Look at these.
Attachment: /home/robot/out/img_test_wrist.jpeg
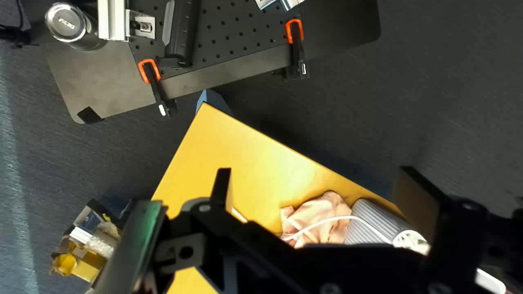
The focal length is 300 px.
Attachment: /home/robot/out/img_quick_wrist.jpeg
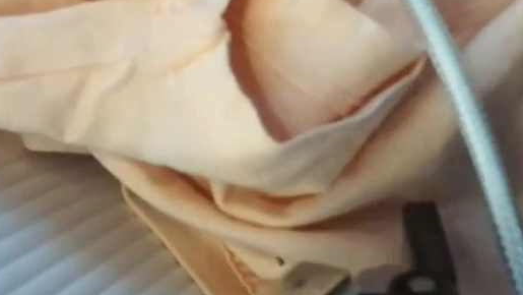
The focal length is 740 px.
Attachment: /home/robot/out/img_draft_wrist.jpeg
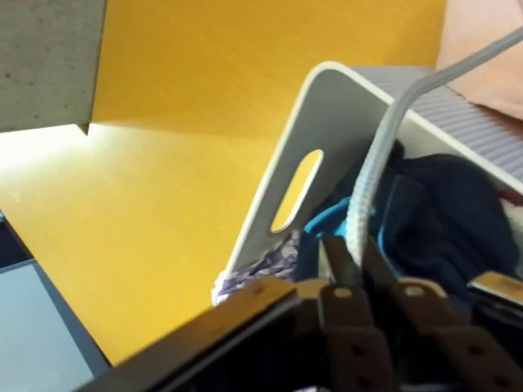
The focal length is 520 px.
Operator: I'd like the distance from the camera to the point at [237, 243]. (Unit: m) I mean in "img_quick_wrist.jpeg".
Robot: Approximately 0.2 metres
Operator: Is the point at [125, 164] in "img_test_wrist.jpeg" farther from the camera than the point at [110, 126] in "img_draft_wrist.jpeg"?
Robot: Yes
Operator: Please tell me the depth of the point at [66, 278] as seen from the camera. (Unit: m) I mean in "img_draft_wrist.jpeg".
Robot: Approximately 1.2 metres
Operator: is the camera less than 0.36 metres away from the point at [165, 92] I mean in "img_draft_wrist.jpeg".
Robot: No
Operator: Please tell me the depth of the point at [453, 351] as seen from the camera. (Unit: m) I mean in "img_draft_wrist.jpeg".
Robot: Approximately 0.1 metres
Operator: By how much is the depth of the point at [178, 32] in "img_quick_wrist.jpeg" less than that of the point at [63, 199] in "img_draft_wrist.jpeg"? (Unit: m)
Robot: 0.9 metres
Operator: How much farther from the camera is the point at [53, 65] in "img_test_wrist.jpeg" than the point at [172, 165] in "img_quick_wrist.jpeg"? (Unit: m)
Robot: 0.3 metres
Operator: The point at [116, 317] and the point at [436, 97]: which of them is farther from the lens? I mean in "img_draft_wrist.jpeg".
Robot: The point at [116, 317]
